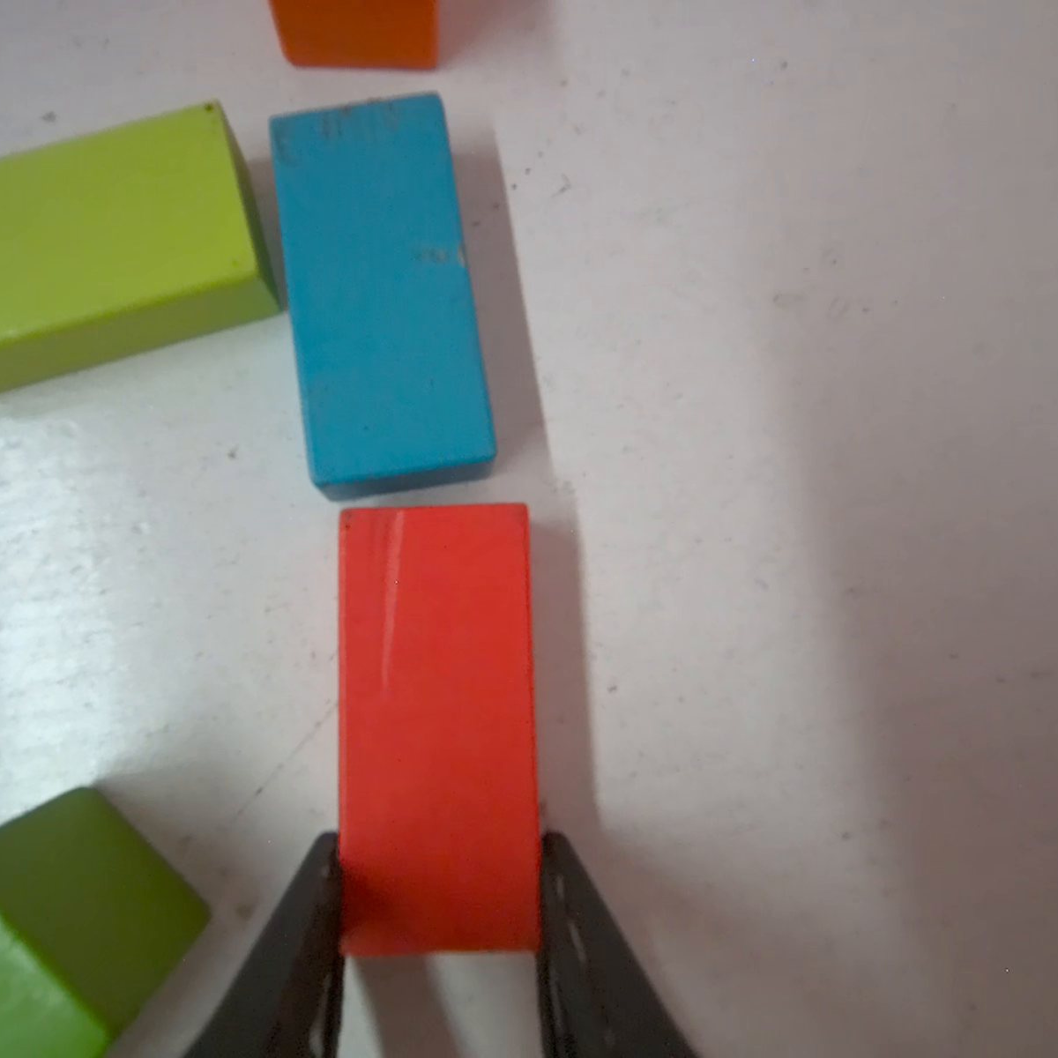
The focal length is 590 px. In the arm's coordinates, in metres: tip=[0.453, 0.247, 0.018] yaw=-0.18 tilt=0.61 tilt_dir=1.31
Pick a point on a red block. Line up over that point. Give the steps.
Red block: pixel (433, 696)
Spot straight below the gripper: (454, 865)
Offset right in the image ≈ -0.004 m
Offset up in the image ≈ 0.026 m
Image right, in the arm's axes = (cos(yaw), sin(yaw)) = (cos(-0.18), sin(-0.18)) = (0.984, -0.179)
Image up, in the arm's axes = (-sin(yaw), cos(yaw)) = (0.179, 0.984)
Move = offset right · image right + offset up · image up = -0.004 · (0.984, -0.179) + 0.026 · (0.179, 0.984) = (0.001, 0.026) m
Target = tip + move = (0.453, 0.247) + (0.001, 0.026) = (0.454, 0.273) m
Distance to move = √(0.001² + 0.026²) = 0.026 m
Lined up before moving (within 0.02 m)? 0.026 ≥ 0.02, so no
